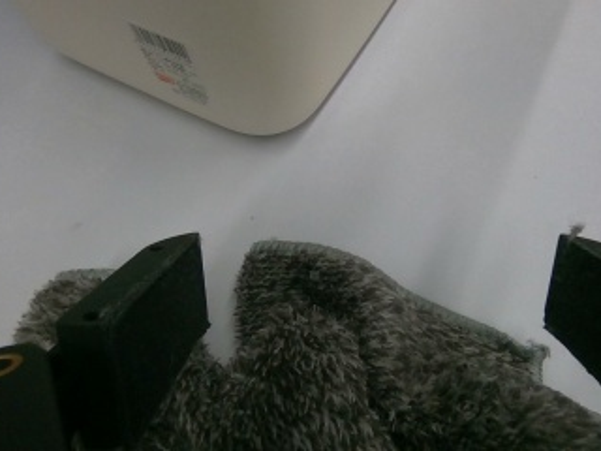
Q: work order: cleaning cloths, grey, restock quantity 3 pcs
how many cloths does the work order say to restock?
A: 3 pcs
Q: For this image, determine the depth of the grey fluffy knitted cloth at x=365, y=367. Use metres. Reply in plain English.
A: From the lens, the grey fluffy knitted cloth at x=365, y=367 is about 0.115 m away.
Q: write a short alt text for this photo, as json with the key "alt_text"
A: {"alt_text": "a robot gripper's dark fingers over a fluffy grey cloth on a white surface, with a beige object bearing a barcode label nearby"}
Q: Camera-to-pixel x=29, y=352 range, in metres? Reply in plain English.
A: The depth of pixel x=29, y=352 is 0.066 m.
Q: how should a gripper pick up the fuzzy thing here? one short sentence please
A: pinch a raised fold and lift it gently so the fabric doesn't slip out.
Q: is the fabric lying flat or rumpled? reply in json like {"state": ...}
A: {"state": "rumpled"}
